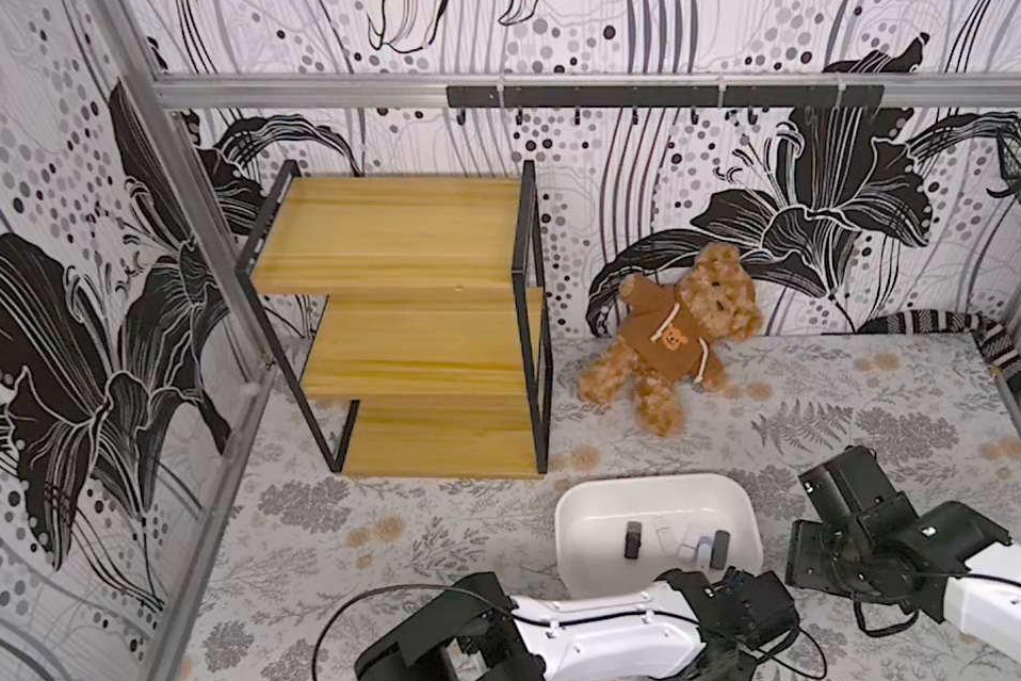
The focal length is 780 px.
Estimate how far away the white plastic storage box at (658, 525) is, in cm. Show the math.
True span ≈ 25.7 cm
Opposite edges: (556, 537), (759, 513)
Apparent span = √((759 − 556)² + (537 − 513)²) = 204 px
Depth = focal length × true span ÷ apparent span = 780 × 25.7 ÷ 204 = 98.3 cm
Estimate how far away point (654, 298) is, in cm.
114.2
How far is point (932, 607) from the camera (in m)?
0.577
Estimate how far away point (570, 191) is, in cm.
107.3
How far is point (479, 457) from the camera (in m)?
1.084
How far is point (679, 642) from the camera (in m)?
0.599
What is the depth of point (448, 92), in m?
0.919
